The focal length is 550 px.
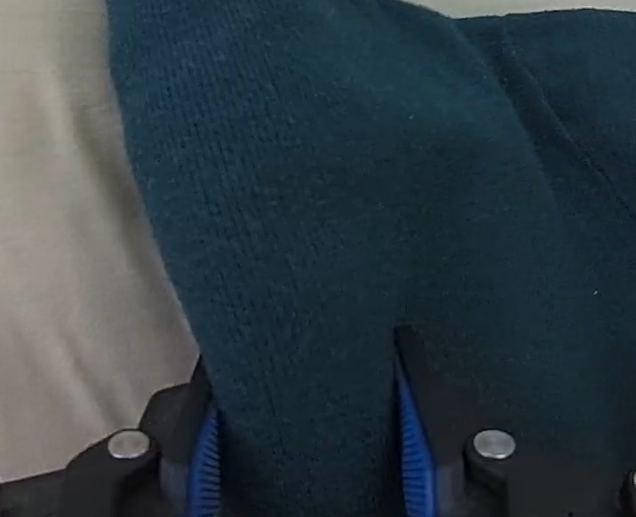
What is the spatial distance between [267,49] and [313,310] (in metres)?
0.063

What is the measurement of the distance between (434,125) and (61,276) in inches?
4.39

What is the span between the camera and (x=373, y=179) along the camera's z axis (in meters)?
0.125

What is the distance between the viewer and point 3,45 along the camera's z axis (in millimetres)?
153

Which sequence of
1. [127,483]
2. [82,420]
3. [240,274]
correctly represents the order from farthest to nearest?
[82,420] > [240,274] > [127,483]

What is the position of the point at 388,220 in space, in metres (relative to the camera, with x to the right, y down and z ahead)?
(0.016, -0.009, 0.124)

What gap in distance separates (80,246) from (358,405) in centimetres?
9.1

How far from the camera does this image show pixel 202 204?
0.109 m

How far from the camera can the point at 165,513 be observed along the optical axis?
7.0cm

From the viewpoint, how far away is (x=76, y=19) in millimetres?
168

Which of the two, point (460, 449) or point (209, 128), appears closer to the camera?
point (460, 449)

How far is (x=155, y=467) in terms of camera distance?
77 mm

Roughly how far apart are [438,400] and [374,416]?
0.016m

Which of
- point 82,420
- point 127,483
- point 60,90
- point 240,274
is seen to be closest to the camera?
point 127,483

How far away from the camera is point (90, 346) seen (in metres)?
0.137

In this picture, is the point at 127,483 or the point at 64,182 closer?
the point at 127,483

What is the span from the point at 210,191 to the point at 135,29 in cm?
5.4

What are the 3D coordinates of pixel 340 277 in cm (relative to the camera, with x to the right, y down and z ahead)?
(0.5, 0.4, 11.1)

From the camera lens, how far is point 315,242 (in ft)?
0.362

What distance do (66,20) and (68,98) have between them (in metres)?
0.035

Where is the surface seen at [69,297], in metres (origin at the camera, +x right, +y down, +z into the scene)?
(-0.068, 0.012, 0.139)

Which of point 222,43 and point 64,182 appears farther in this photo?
point 64,182

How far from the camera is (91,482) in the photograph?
0.228 ft
